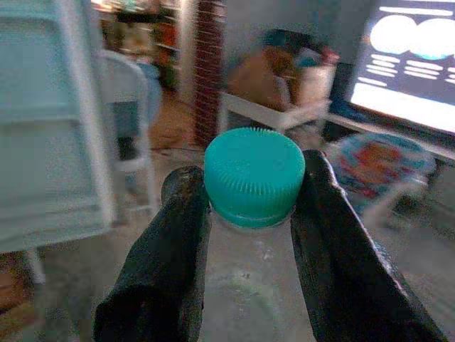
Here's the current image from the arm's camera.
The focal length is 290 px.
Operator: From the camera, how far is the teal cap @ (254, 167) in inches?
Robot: 3.2
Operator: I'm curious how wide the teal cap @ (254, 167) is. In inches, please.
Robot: 1.1
